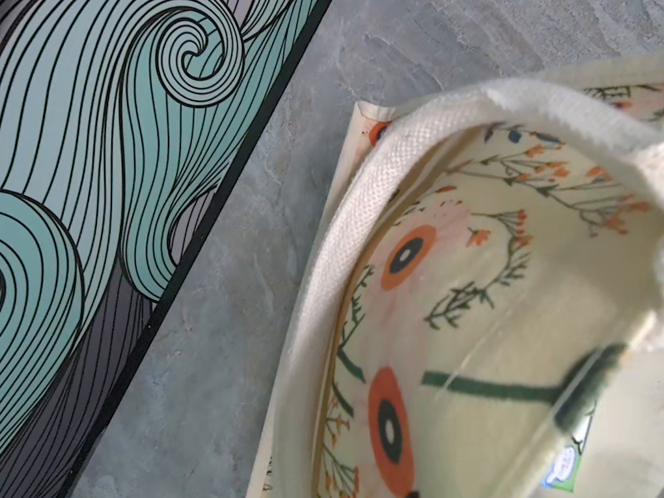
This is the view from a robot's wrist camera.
### Estimate the camera's range to the point at (x=17, y=103). Tell me briefly.
Estimated at 44.6 centimeters.

### what depth is the point at (x=260, y=176) at
Tell me briefly.
About 55.8 centimeters.

### What's the distance to the point at (x=488, y=56) from the camera position? Answer in a sentence.
The point at (x=488, y=56) sits about 44.0 centimeters away.

### I'd like the distance from the camera to the point at (x=221, y=299). Tell me briefly.
Close to 55.1 centimeters.

### For the point at (x=264, y=180) and the point at (x=452, y=304), whose distance to the camera is larger? Answer in a sentence.
The point at (x=264, y=180) is more distant.

